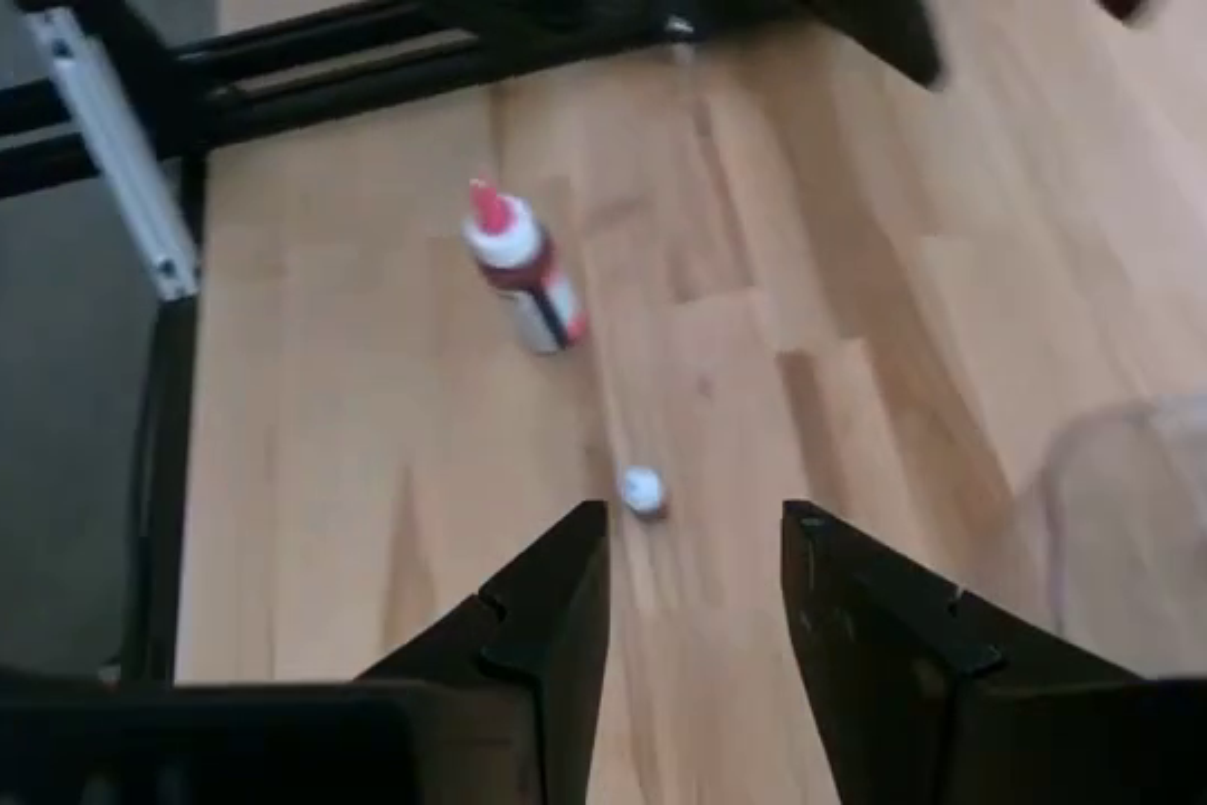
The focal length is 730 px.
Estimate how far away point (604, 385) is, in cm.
36.7
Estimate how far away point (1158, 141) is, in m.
0.374
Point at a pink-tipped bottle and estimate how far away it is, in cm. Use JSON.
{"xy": [510, 242], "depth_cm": 29.3}
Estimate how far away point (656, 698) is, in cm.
31.2
